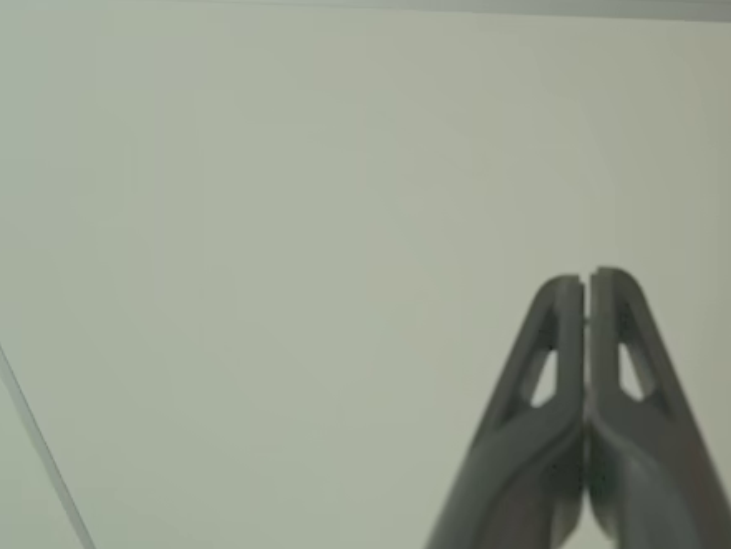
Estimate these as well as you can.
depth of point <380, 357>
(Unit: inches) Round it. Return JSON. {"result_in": 32}
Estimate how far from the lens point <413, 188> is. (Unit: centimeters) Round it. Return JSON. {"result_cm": 71}
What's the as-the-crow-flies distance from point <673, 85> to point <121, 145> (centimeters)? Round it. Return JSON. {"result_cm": 46}
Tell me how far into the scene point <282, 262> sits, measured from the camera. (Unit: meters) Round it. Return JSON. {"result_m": 0.78}
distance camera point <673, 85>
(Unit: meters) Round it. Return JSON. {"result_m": 0.61}
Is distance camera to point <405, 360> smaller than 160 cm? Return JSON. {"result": true}
